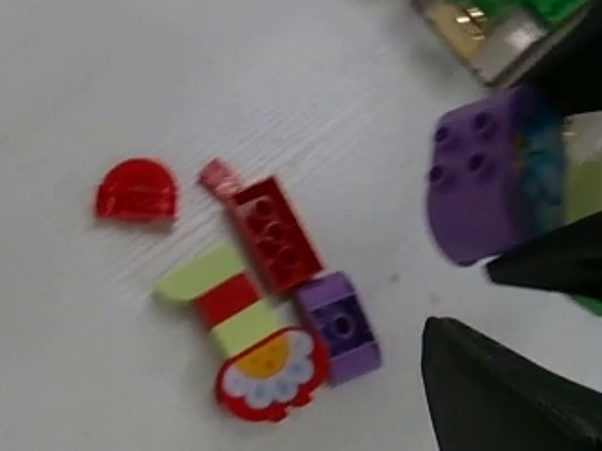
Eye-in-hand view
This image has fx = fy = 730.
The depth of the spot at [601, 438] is 8.5 cm.
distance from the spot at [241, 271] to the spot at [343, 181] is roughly 9.9 cm
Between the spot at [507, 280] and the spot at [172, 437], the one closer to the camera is the spot at [507, 280].
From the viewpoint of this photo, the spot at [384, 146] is 47.5 cm away.
